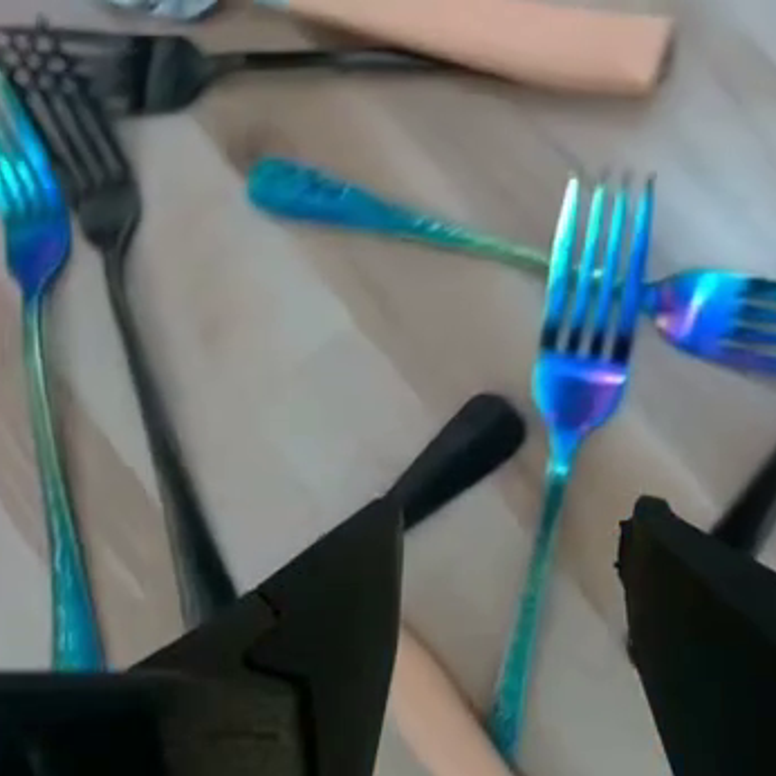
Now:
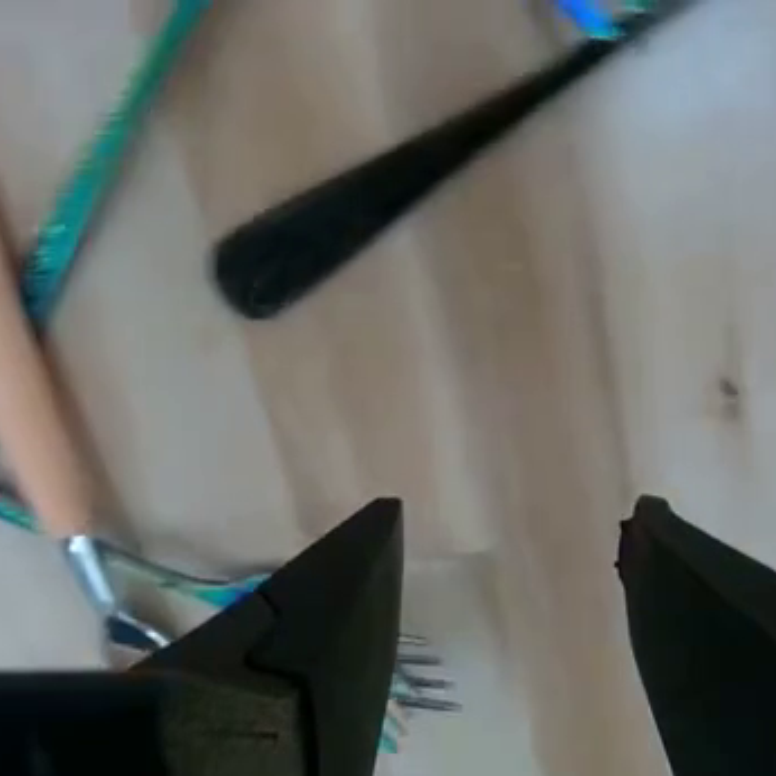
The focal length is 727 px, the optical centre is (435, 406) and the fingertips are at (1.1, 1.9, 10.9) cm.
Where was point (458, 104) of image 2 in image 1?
[751, 470]
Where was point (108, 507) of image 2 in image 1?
out of view
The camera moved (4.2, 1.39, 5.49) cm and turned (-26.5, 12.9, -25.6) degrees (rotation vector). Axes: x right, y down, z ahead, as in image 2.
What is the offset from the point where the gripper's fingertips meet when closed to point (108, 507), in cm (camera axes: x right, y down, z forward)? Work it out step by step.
In image 1: out of view, so can't triangulate
Estimated depth ≈ 18.0 cm
Right of the camera = (x − centre x) × depth / focal length = (108 − 435) × 18.0 / 727 = -8.1 cm
Down from the camera = (y − centre y) × depth / focal length = (507 − 406) × 18.0 / 727 = 2.5 cm
Offset = (right, down, depth) − fingertips = (-8.1, 2.5, 18.0) − (1.1, 1.9, 10.9) = (-9.2, 0.6, 7.1) cm
Between the fingers? no
